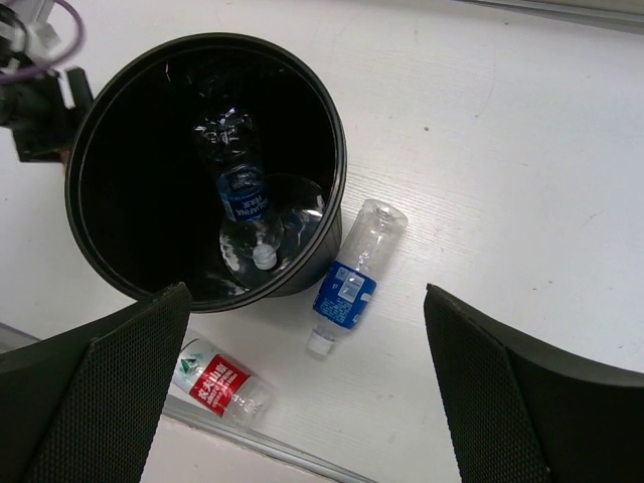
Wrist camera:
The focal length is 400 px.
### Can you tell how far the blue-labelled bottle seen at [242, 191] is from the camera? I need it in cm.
~43.8cm

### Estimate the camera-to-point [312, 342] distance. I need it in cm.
~50.4cm

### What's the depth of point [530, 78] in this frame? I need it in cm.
~56.4cm

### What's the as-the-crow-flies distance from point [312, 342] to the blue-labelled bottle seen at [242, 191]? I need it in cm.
~20.9cm

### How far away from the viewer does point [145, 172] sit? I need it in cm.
~41.2cm

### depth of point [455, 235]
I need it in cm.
~54.1cm

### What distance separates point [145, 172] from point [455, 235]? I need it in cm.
~39.6cm

